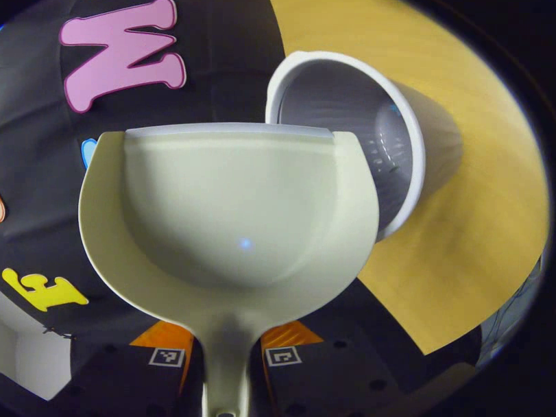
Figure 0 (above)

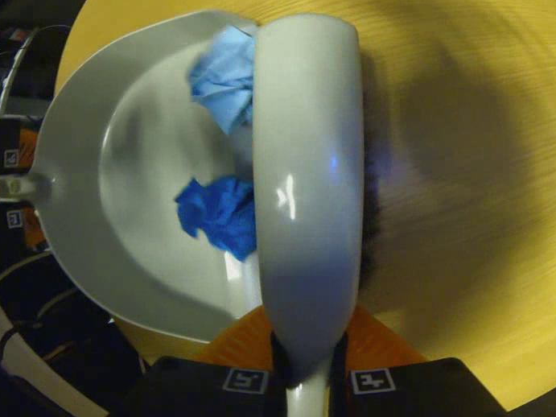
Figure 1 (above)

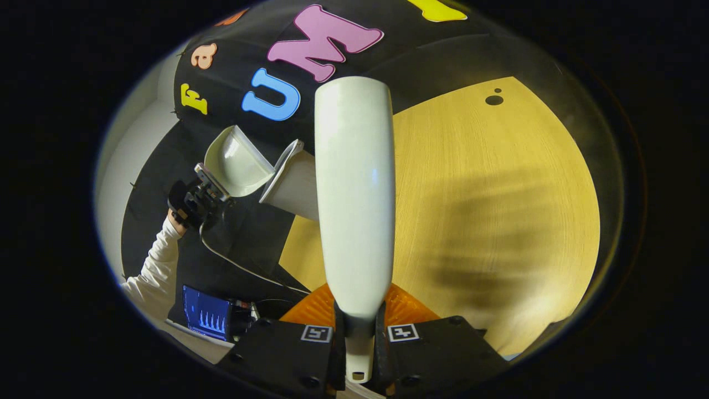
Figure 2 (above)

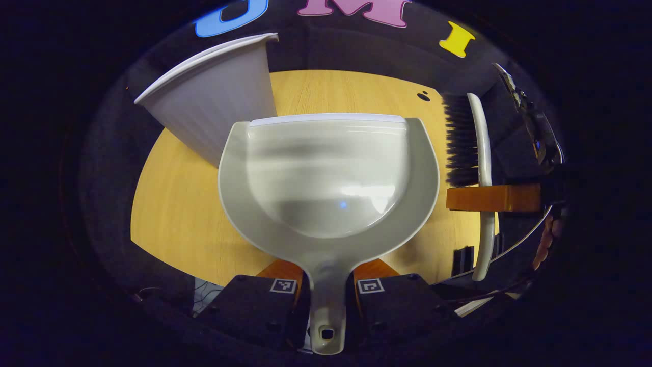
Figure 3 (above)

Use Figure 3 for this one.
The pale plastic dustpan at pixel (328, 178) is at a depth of 15.4 cm.
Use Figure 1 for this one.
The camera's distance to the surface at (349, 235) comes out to 8.5 cm.
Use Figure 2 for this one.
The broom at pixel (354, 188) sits 7.5 cm from the camera.
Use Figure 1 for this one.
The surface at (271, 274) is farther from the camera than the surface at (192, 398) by 3.9 cm.
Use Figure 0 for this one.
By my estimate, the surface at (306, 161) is 15.9 cm from the camera.
